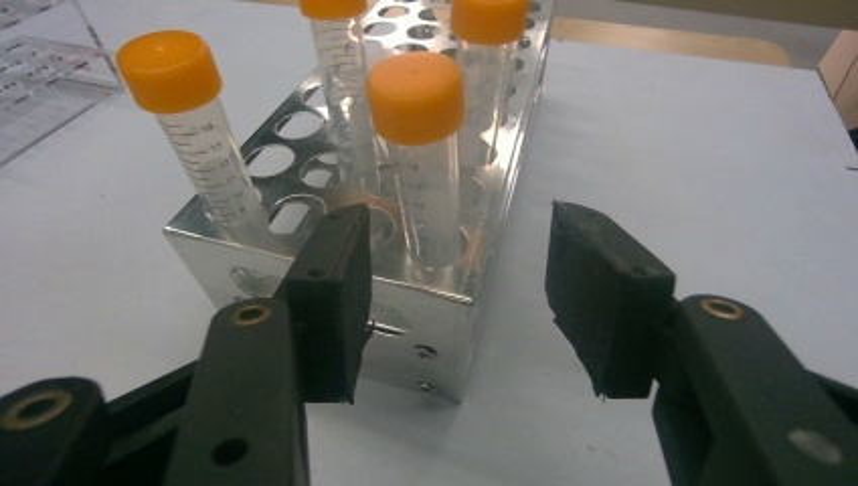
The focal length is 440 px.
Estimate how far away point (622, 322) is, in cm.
7.6
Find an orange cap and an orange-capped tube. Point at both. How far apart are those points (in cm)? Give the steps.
Orange cap: pixel (168, 67), depth ≈ 10.0 cm
Orange-capped tube: pixel (415, 88), depth ≈ 9.1 cm
Difference in the image plane ≈ 5.7 cm
Depth difference = 10.0 - 9.1 = 0.9 cm
Total distance = √(difference in the image plane² + depth difference²) = √(5.7² + 0.9²) = 5.8 cm
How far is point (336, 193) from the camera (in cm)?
14.8
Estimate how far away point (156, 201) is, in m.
0.256
